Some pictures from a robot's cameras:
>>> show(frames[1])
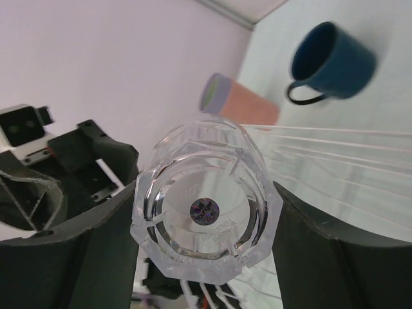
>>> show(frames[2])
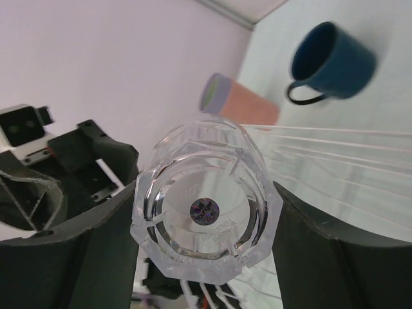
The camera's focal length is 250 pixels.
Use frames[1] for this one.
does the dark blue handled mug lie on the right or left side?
right
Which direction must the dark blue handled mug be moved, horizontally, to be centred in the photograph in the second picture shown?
left
